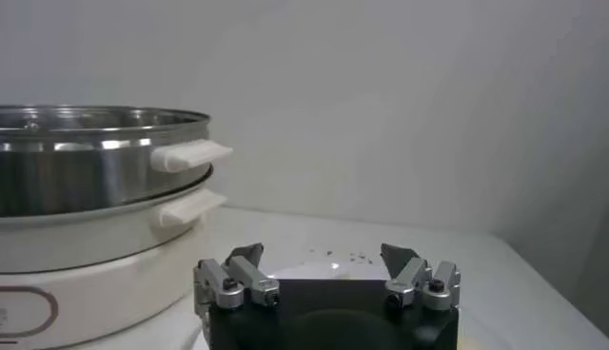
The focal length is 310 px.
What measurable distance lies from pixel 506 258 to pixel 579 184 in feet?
0.642

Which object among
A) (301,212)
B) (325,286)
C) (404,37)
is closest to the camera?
(325,286)

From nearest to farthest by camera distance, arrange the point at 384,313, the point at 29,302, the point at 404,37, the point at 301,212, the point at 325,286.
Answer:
the point at 384,313, the point at 325,286, the point at 29,302, the point at 404,37, the point at 301,212

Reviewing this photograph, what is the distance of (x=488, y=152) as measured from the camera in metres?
0.584

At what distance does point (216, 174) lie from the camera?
0.681 metres

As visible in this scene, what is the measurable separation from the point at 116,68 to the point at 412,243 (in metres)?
0.707

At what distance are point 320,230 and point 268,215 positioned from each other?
0.121m

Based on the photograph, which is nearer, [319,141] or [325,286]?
[325,286]

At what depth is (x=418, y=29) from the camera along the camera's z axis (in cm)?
55.1

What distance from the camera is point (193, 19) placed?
612 millimetres

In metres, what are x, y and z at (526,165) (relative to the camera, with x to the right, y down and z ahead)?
(0.410, -0.020, 0.580)

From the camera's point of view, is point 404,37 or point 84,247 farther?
point 404,37

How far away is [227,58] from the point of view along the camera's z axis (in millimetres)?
617

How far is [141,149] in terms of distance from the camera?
0.288 metres

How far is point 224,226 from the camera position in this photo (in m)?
0.611

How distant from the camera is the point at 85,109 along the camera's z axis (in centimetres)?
48.2

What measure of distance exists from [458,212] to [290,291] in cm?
56.0

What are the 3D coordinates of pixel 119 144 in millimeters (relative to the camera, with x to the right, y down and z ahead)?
(-168, -29, 275)

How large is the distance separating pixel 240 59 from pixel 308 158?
238mm

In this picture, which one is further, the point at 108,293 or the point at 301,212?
the point at 301,212

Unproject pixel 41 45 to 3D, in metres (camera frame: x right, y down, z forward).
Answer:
(-0.582, -0.286, 0.676)

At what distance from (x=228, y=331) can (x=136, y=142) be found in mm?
222

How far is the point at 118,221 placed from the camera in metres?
0.289
